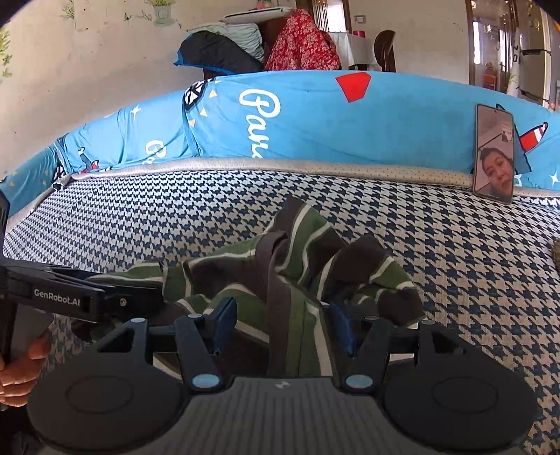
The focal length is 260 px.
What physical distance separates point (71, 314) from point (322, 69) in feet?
4.368

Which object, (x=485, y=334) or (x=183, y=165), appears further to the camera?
(x=183, y=165)

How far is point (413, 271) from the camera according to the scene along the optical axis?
24.3cm

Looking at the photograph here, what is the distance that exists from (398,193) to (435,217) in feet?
0.242

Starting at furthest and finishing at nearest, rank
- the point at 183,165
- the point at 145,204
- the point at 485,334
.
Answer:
the point at 183,165 > the point at 145,204 > the point at 485,334

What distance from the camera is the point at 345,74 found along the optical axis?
37.6 cm

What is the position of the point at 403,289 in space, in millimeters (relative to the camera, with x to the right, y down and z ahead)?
(95, 37, 186)

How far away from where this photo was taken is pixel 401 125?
36.6cm

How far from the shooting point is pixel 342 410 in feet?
0.151

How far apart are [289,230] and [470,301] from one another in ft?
0.637

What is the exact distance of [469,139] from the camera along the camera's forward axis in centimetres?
32.6

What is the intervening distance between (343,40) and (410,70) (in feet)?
7.608

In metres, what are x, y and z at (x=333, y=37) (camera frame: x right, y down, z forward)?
(0.316, -1.264, 1.218)

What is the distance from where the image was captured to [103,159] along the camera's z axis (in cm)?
64.5

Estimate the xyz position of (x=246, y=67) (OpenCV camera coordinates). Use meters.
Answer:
(-0.203, -1.022, 1.264)

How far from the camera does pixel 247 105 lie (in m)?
0.443

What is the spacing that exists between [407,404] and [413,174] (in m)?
0.397

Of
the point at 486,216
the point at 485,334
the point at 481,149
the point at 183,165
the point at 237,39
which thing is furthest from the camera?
the point at 237,39

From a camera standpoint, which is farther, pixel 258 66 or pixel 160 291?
pixel 258 66

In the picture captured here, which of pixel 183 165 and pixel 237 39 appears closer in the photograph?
pixel 183 165

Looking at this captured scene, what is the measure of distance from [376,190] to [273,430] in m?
0.365

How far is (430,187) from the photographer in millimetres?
358

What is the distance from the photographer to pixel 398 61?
2.730 m
